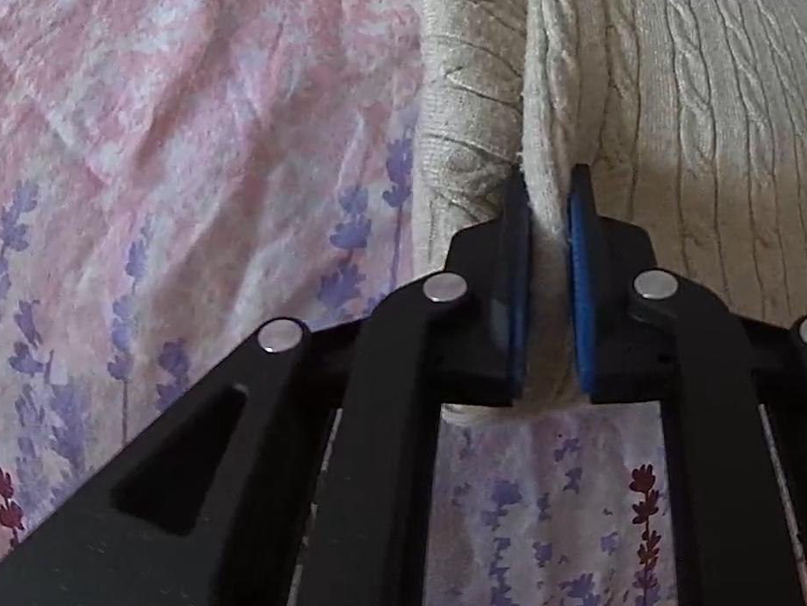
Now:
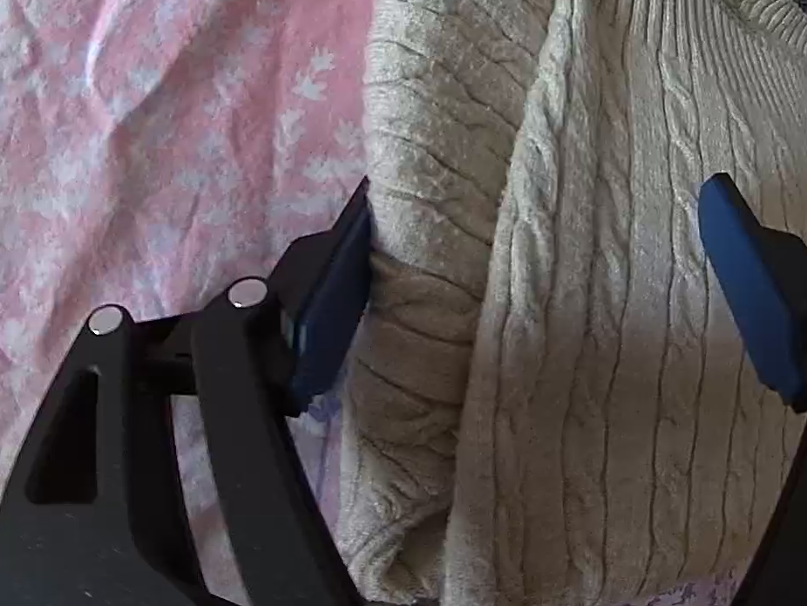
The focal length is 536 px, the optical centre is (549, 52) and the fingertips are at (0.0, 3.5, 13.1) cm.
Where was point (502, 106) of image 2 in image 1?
out of view
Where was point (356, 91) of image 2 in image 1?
out of view
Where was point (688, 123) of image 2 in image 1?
out of view
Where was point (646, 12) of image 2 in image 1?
out of view
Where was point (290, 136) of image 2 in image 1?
out of view
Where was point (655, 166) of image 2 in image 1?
[655, 19]
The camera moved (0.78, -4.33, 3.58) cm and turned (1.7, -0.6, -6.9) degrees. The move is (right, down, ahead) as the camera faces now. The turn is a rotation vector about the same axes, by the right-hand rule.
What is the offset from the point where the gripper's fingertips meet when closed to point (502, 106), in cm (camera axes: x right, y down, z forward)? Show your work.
In image 1: out of view, so can't triangulate
Depth by eye ≈ 13.3 cm
Right of the camera = (x - centre x) * depth / focal length = (502 - 549) * 13.3 / 536 = -1.2 cm
Down from the camera = (y - centre y) * depth / focal length = (106 - 52) * 13.3 / 536 = 1.3 cm
From the fingertips = (right, down, depth) - fingertips = (-1.2, 1.3, 13.3) - (0.0, 3.5, 13.1) = (-1.2, -2.2, 0.2) cm
Between the fingers? no
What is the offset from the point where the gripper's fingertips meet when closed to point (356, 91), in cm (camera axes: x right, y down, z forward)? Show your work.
In image 1: out of view, so can't triangulate
Depth by eye ≈ 13.2 cm
Right of the camera ≈ -5.0 cm
Down from the camera ≈ 1.0 cm
From the fingertips = (right, down, depth) - fingertips = (-5.0, 1.0, 13.2) - (0.0, 3.5, 13.1) = (-5.0, -2.5, 0.1) cm
Between the fingers? no
